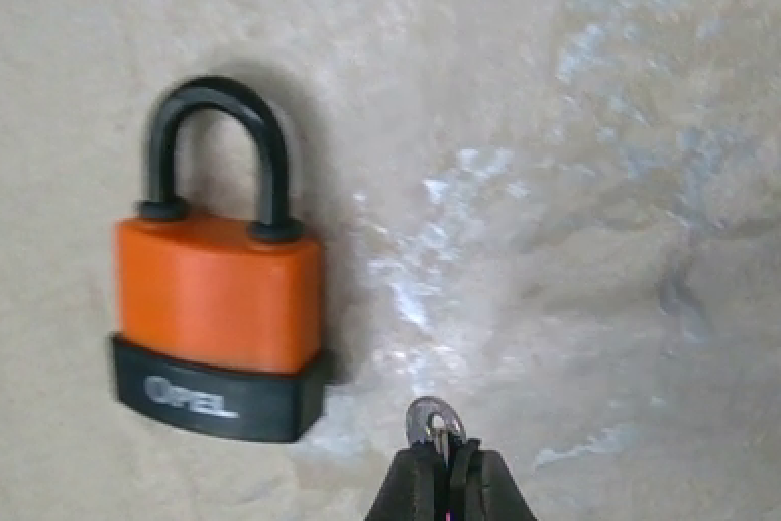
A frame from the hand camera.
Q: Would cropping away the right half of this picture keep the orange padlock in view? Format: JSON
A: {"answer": "yes"}
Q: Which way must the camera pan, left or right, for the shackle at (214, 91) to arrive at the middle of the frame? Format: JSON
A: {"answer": "left"}
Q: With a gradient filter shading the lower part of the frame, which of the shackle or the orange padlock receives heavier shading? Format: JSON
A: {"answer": "the orange padlock"}
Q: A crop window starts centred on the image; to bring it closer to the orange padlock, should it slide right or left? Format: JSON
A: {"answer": "left"}
